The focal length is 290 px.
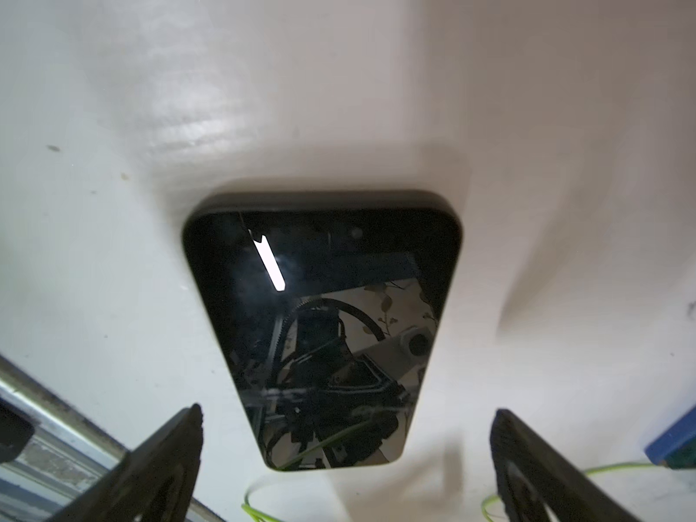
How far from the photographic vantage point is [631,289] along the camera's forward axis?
10.5 centimetres

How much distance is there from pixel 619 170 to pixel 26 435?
224 millimetres

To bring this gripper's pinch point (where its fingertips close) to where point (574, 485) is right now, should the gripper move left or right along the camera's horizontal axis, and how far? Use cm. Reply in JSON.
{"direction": "right", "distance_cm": 5.1}

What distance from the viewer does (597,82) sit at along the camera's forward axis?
65 millimetres

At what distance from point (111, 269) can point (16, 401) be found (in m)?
0.078

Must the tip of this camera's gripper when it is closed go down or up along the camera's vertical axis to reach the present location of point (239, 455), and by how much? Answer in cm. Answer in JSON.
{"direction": "down", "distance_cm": 4.7}

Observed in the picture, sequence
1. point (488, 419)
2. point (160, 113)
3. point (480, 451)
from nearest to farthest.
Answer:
point (160, 113), point (488, 419), point (480, 451)

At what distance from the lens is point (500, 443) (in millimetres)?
90

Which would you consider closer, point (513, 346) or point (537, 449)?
point (537, 449)

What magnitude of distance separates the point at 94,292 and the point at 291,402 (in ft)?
0.260

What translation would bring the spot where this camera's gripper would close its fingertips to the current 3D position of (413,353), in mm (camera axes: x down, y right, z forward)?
(-18, 25, 14)

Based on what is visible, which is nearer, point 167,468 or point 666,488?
point 167,468

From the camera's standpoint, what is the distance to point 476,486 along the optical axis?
21.0 cm

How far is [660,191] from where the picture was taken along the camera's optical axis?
8.3cm

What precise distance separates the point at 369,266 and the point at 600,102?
0.215 ft

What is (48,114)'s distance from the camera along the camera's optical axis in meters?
0.061

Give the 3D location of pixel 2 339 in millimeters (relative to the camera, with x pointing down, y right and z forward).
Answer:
(25, -115, 96)

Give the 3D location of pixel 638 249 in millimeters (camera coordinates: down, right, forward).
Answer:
(-4, 94, 95)

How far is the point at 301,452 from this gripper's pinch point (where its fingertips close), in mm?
72

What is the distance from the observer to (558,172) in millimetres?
76

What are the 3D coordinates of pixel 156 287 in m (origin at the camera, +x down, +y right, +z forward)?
(0.008, -0.059, 0.089)

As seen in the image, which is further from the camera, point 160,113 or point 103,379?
point 103,379

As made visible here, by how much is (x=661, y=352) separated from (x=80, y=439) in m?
0.260

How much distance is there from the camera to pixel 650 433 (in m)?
0.180

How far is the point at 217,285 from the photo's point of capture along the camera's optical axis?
87mm

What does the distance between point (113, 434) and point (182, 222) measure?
121 mm

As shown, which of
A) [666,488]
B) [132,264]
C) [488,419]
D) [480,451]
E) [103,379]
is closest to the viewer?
[132,264]
